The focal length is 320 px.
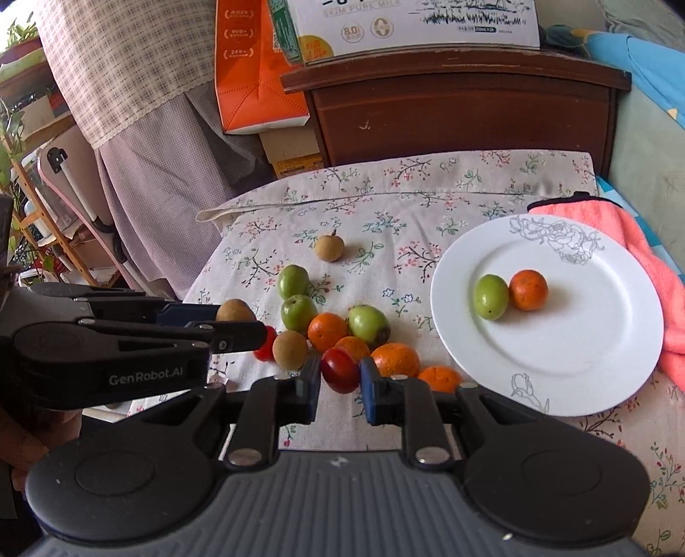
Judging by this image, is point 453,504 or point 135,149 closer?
point 453,504

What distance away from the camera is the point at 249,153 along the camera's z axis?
1.839 ft

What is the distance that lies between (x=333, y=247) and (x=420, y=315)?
0.110 m

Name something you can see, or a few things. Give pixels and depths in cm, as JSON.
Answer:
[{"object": "lone stemmed brown fruit", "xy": [329, 247], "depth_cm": 30.4}, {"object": "red cherry tomato", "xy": [341, 371], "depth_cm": 13.0}, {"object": "white plate", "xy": [600, 377], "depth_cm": 15.0}]

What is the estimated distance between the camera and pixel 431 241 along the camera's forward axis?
0.988ft

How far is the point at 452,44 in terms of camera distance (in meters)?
0.314

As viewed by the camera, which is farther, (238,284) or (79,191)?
(79,191)

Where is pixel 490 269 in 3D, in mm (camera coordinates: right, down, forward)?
(130, -16, 250)

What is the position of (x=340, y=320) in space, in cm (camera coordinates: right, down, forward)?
(0.2, 2.3, 23.1)

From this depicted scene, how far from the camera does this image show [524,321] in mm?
206

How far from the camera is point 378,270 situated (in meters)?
0.291

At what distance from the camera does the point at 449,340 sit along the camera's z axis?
0.674ft

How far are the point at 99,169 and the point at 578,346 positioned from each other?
795 mm

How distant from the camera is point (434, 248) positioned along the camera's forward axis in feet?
0.964

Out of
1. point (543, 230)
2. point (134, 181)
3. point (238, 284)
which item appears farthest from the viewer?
point (134, 181)

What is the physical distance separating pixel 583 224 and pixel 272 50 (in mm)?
546

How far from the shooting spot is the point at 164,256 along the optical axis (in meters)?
0.588

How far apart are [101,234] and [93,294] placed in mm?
627
